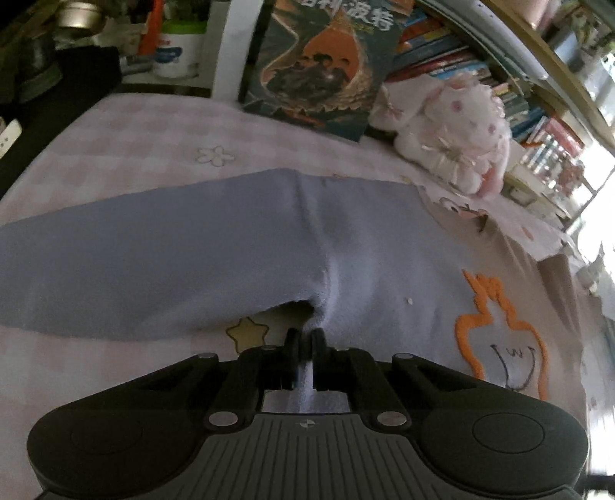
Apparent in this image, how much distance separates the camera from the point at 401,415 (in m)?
0.061

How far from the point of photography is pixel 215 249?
172 mm

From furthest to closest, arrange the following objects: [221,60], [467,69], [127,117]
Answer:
[467,69]
[221,60]
[127,117]

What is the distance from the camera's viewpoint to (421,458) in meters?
0.046

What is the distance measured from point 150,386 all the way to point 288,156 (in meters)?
0.280

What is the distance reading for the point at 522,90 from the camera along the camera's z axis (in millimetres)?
422

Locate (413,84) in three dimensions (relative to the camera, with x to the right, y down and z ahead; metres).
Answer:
(0.157, -0.271, 0.347)

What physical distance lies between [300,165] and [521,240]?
39.8 centimetres

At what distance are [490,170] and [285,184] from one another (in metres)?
0.357

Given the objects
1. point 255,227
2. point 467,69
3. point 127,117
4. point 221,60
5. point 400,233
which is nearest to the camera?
point 255,227

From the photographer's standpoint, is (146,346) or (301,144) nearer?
(146,346)

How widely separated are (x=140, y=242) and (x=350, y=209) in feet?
0.534

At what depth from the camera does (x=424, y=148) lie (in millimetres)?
373

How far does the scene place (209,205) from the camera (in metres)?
0.194

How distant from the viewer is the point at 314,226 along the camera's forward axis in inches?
8.06

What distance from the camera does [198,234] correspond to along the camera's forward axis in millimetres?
177

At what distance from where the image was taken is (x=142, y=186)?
0.212 metres

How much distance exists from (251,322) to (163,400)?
0.109 m

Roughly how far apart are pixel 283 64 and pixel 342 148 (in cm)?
13.9

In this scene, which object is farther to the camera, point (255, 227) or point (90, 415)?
point (255, 227)

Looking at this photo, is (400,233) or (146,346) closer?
(146,346)

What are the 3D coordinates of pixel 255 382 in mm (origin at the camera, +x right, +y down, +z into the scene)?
(-15, 33, 76)

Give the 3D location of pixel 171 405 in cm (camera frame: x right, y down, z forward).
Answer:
(-3.6, 3.7, 6.2)
